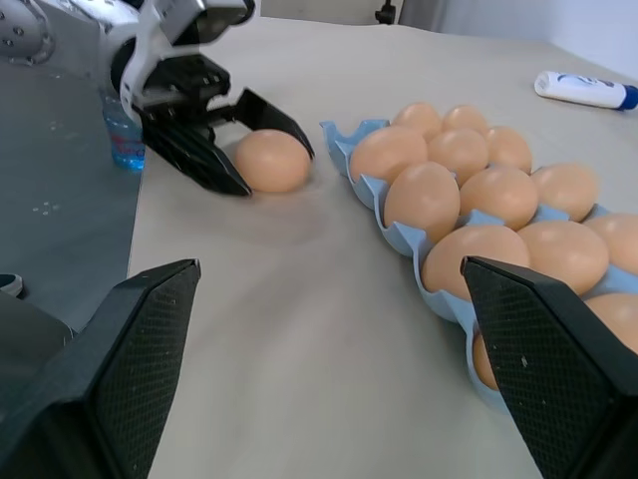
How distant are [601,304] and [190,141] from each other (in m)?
0.244

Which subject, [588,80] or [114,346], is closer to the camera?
[114,346]

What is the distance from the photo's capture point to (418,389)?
174 millimetres

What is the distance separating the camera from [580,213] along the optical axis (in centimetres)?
25.1

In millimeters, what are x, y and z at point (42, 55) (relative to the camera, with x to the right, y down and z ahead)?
(-189, -127, 272)

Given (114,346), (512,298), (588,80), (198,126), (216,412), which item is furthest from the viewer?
(588,80)

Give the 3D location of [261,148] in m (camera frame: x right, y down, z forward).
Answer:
(-0.035, -0.060, 0.264)

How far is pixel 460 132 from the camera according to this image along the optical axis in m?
0.271

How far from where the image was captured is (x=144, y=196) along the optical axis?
0.876ft

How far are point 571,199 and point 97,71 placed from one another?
337 mm

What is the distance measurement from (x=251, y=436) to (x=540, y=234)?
0.174 metres

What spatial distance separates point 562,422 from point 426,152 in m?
0.222

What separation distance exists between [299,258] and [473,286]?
0.142 m

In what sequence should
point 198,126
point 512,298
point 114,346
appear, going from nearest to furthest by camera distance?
1. point 114,346
2. point 512,298
3. point 198,126

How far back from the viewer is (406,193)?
8.79 inches

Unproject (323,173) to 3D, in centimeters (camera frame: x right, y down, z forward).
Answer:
(0.8, -5.2, 31.6)

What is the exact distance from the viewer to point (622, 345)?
0.204 ft

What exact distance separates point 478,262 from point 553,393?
0.125 ft

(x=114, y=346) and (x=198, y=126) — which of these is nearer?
(x=114, y=346)

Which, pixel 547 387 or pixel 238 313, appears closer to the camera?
pixel 547 387

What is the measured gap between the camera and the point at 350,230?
0.861ft

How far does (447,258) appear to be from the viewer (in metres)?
0.197

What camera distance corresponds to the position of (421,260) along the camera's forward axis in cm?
21.3
